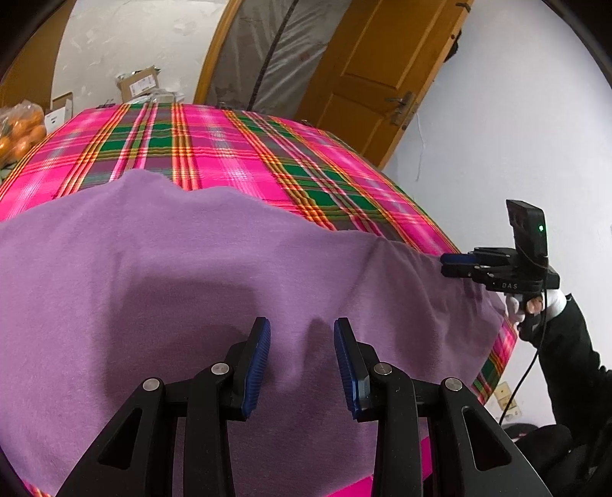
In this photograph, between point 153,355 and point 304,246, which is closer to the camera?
point 153,355

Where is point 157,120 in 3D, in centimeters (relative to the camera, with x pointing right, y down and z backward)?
(-27.6, -26.7, -31.6)

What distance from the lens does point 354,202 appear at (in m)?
0.324

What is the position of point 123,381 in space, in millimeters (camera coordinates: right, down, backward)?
(-88, 58, -78)

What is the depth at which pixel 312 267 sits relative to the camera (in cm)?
17.1

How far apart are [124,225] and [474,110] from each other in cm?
127.9

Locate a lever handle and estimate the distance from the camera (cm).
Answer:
(402,103), 80.6 cm

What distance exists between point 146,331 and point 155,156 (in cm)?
23.5

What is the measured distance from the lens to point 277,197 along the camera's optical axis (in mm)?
254

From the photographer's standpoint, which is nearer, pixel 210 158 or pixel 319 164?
pixel 210 158

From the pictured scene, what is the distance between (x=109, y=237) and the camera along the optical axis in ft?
0.383

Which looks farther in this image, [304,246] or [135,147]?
[135,147]

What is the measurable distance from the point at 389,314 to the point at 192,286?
139mm

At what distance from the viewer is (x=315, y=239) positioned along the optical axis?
18.6 cm

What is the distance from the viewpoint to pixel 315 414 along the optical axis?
10.5 centimetres

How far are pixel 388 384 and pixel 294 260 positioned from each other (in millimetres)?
115

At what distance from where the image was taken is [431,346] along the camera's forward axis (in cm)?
15.7

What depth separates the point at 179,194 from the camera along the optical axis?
155 mm
